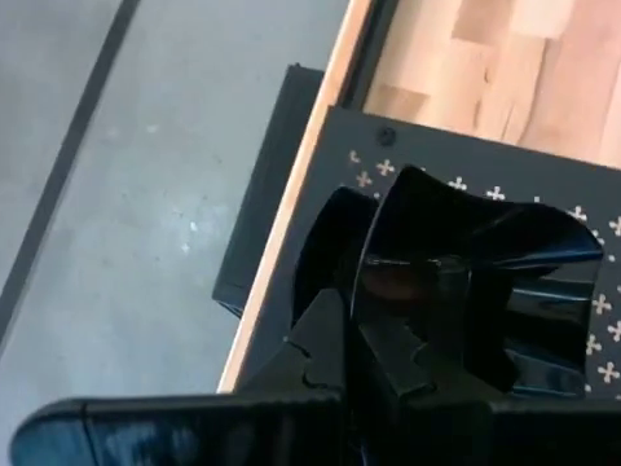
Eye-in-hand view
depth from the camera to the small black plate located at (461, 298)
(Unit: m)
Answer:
0.125 metres.
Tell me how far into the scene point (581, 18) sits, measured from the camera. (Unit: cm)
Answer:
33.7 centimetres.
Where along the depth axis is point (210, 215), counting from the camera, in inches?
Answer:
51.3 inches.
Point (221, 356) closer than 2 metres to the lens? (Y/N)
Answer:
Y.
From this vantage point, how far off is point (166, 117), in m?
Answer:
1.400 metres.
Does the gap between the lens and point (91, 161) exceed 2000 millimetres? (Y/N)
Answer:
N.
